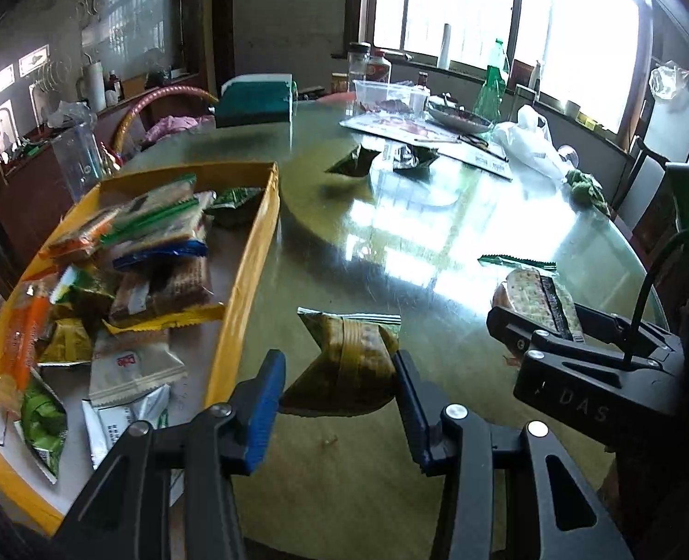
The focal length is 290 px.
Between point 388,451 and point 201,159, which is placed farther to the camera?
point 201,159

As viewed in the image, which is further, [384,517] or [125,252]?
[125,252]

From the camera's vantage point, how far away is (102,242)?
142mm

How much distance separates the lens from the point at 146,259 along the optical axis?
6.04 inches

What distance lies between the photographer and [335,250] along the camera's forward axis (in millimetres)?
272

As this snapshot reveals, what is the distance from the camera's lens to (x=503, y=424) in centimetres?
16.6

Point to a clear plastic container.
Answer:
(386, 97)

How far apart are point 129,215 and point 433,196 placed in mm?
316

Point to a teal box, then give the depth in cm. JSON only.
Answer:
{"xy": [254, 102], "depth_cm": 42.4}

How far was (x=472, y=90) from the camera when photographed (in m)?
1.19

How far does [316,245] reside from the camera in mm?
275

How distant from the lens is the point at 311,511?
0.12 m

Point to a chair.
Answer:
[650, 185]

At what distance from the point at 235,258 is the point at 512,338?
19.9 cm

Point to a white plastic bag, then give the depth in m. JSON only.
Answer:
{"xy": [531, 141], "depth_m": 0.432}

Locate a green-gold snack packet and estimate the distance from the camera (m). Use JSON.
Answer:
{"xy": [348, 359], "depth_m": 0.100}

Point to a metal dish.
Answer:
(460, 118)

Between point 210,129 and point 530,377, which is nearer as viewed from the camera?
point 530,377

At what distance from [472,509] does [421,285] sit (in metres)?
0.22

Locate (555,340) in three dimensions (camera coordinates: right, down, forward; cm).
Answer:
(9.4, 2.6, 9.9)

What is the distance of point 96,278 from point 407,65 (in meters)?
1.68

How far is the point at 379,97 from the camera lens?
542 millimetres

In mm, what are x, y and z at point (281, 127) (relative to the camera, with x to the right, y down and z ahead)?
(-116, -285, 469)
